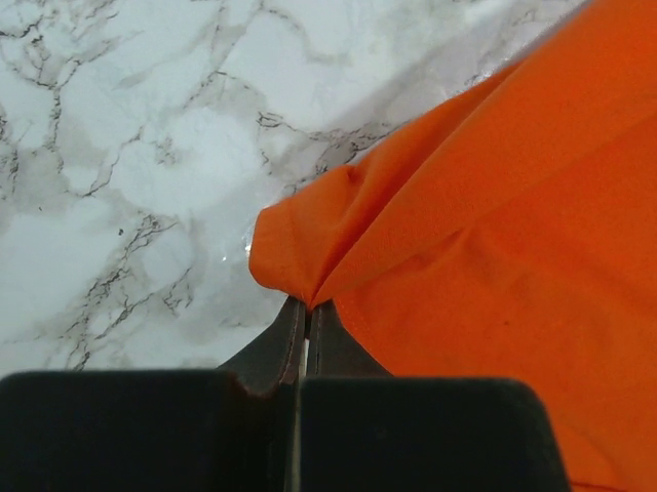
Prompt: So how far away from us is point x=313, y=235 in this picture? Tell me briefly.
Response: About 17 cm.

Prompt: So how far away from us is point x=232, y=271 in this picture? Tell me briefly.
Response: About 24 cm.

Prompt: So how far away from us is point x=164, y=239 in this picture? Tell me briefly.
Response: About 23 cm.

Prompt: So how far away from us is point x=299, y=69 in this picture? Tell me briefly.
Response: About 22 cm.

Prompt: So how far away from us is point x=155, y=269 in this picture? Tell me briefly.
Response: About 24 cm.

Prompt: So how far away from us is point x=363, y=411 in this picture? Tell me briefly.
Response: About 3 cm.

